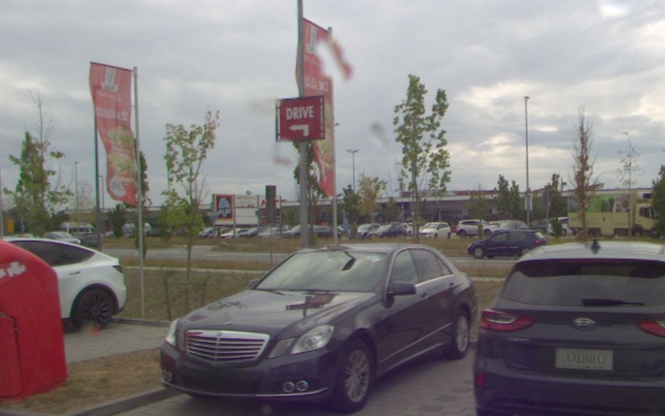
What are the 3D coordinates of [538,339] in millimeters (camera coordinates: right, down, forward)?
(1379, 841, 4235)

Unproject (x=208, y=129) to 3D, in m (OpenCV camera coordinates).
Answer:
(-3.18, -1.96, 18.06)

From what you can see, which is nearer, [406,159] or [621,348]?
[621,348]

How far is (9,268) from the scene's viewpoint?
6387 millimetres

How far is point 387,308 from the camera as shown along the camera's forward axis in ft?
20.7

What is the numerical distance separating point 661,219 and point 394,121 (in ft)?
119

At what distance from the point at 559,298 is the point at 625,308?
0.42 metres

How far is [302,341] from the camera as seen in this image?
5604mm

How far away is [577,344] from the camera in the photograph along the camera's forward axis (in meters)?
4.10

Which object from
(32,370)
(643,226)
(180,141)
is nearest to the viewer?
(32,370)

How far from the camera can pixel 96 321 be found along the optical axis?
474 inches

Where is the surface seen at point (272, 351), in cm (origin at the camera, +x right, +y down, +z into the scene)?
(-47, 113, 543)

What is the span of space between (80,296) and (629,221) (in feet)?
114

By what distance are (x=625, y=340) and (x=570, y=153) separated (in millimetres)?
17956

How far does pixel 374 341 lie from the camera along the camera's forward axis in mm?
6239

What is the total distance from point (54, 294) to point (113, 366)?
1.59 m

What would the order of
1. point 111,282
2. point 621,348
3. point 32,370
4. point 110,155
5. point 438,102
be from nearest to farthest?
point 621,348 < point 32,370 < point 111,282 < point 438,102 < point 110,155

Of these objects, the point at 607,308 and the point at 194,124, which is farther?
the point at 194,124

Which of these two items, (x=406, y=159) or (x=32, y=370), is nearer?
(x=32, y=370)

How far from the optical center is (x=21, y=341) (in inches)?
251

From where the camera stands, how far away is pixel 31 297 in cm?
649

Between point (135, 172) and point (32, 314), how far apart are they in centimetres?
1509

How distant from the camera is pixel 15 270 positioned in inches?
252
